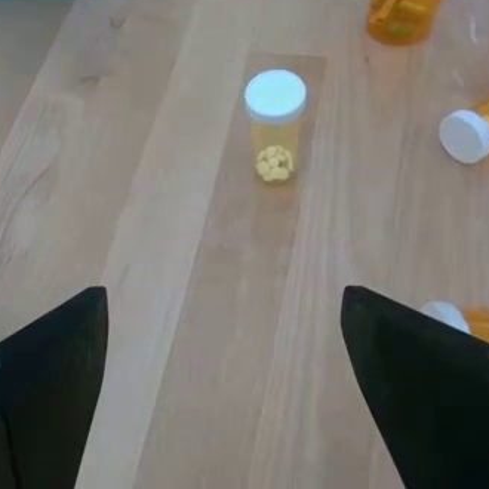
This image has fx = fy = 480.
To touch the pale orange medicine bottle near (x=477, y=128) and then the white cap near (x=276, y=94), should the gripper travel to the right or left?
Left.
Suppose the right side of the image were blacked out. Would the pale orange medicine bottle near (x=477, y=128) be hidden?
Yes.
